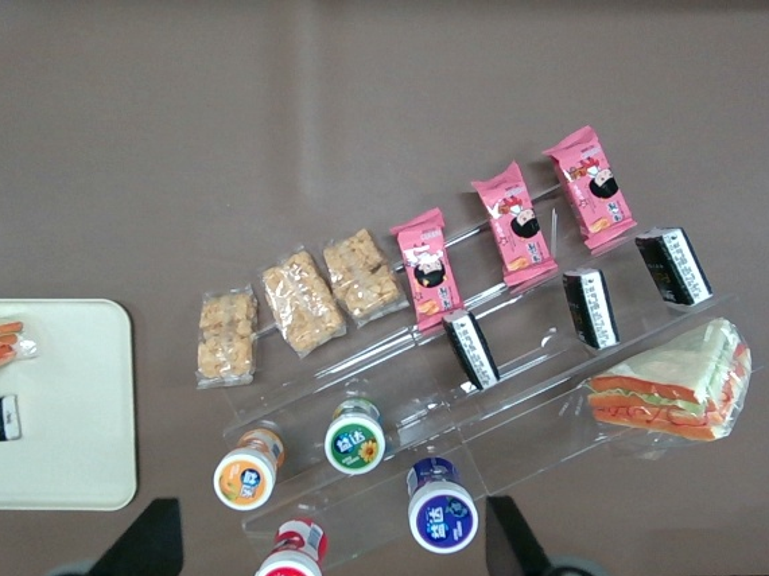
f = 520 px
width of the sandwich at [683, 386] in scene = 3.3 inches
camera range to the sandwich at [683, 386] = 15.3 inches
est. length of the sandwich at [683, 386] = 4.7 inches
